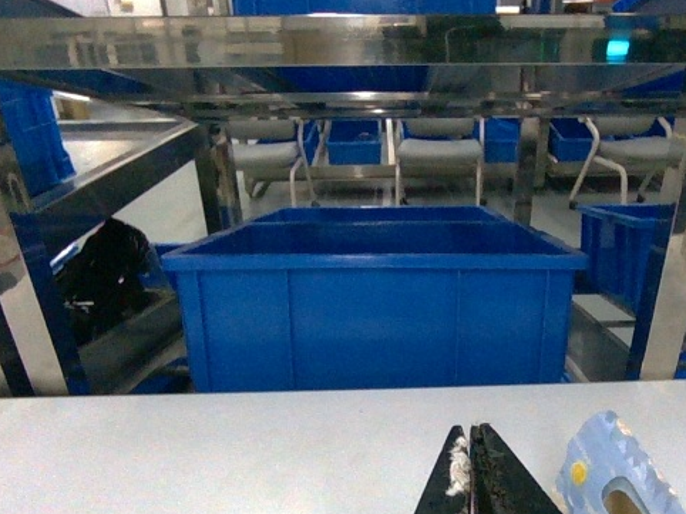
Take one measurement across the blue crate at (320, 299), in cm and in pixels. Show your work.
Physical size ≈ 43.8 cm
Edges: (180, 303), (570, 293)
Size in pixels = sqrt((570 - 180)^2 + (303 - 293)^2) = 390 px
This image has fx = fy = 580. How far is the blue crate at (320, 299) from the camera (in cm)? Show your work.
Distance from the camera = focal length * physical size / size in pixels = 580 * 43.8 / 390 = 65.1 cm
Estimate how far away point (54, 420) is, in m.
0.566
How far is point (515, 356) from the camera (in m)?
0.673
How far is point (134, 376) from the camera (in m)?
0.822
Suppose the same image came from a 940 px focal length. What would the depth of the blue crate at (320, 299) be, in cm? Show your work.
Distance from the camera = focal length * physical size / size in pixels = 940 * 43.8 / 390 = 105.6 cm
